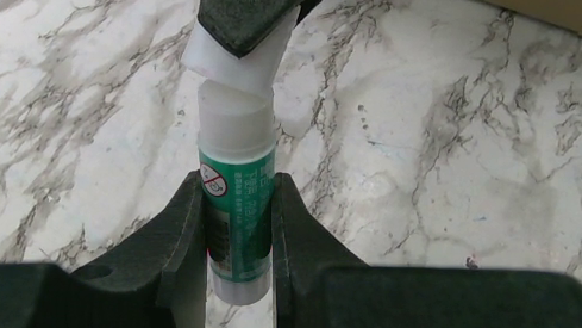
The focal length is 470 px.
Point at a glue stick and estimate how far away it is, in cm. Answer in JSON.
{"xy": [235, 140], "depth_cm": 10.8}
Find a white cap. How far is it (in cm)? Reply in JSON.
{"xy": [249, 74], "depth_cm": 9.6}
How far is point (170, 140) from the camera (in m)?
0.430
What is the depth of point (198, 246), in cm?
8.8
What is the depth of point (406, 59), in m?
0.443
